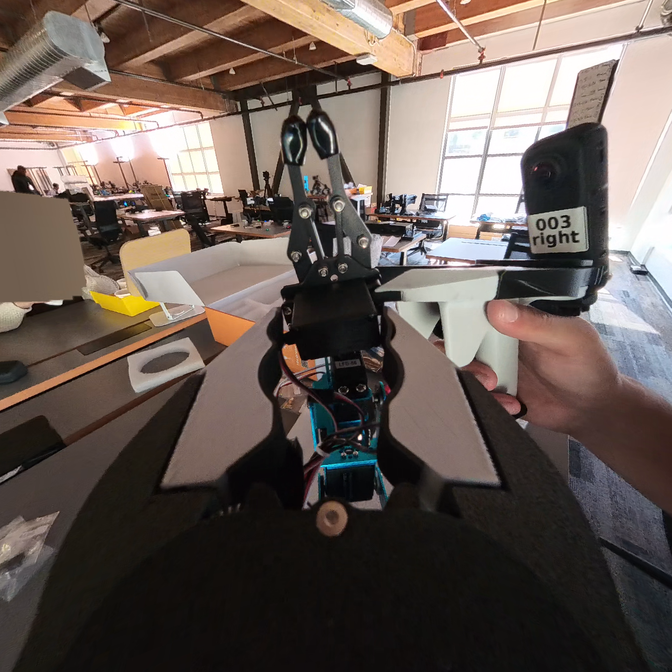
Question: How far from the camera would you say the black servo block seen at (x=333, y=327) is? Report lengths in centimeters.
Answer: 12.7 centimeters, roughly.

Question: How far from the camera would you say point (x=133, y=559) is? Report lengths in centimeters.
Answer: 4.9 centimeters, roughly.

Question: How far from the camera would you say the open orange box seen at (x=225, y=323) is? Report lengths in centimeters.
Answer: 57.6 centimeters, roughly.

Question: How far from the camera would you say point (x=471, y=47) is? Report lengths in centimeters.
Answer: 428.4 centimeters, roughly.

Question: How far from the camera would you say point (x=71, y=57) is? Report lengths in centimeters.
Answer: 296.0 centimeters, roughly.

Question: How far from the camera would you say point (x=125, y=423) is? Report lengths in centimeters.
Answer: 43.3 centimeters, roughly.

